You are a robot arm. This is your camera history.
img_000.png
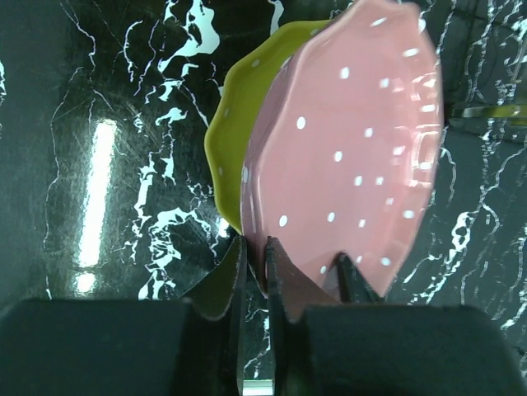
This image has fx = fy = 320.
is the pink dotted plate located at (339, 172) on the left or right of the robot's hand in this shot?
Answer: right
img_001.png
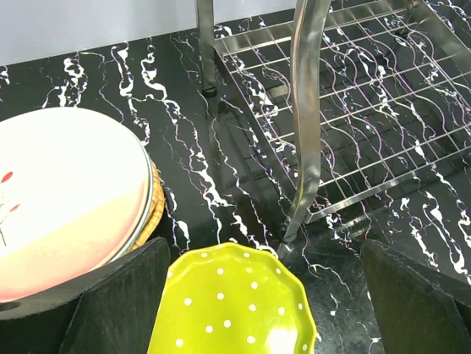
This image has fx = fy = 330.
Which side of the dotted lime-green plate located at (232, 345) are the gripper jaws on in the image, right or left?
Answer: right
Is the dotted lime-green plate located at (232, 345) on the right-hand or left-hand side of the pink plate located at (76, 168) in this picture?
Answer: right
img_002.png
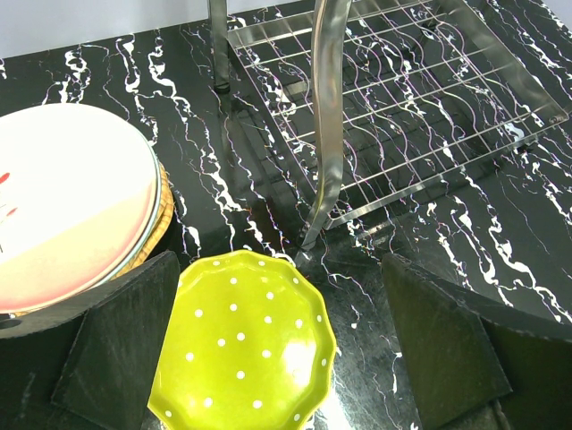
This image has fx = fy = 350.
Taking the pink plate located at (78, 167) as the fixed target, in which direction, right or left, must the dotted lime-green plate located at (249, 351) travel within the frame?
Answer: left
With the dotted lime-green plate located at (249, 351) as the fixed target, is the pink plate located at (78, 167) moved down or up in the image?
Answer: down
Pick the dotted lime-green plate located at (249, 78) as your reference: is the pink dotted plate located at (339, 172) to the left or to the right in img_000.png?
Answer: right
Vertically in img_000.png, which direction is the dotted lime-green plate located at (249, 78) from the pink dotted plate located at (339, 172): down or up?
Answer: up
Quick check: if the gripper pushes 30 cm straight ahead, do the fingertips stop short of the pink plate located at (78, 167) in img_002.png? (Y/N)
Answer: N
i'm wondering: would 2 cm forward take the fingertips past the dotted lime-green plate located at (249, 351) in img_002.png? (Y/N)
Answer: N
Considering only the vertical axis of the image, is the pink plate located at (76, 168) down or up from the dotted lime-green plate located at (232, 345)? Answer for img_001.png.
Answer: up
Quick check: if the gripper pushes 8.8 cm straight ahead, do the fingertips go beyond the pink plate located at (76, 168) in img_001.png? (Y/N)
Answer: N
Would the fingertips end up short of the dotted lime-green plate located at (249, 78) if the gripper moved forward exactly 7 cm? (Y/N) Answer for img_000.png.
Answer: Y
